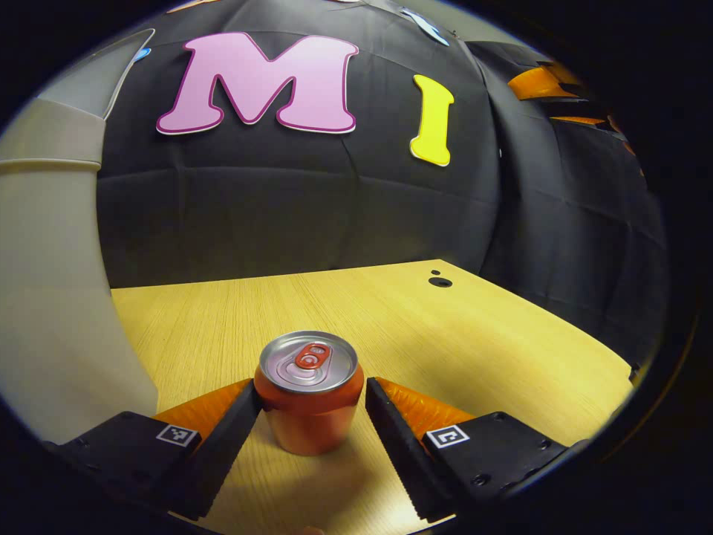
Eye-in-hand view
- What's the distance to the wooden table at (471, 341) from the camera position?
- The depth is 34 cm.
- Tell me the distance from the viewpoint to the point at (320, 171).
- Roughly 41 cm from the viewpoint.
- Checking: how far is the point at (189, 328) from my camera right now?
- Maybe 28 cm.
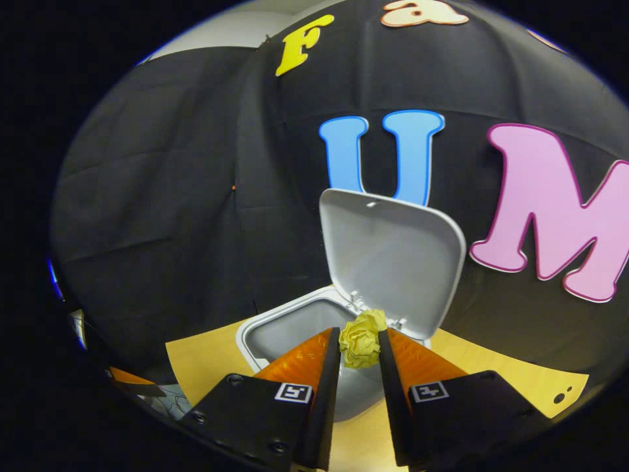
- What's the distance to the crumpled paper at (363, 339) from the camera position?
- The depth is 12 cm.
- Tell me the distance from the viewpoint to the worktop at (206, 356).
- Roughly 52 cm from the viewpoint.
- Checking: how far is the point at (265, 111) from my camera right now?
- Maybe 55 cm.
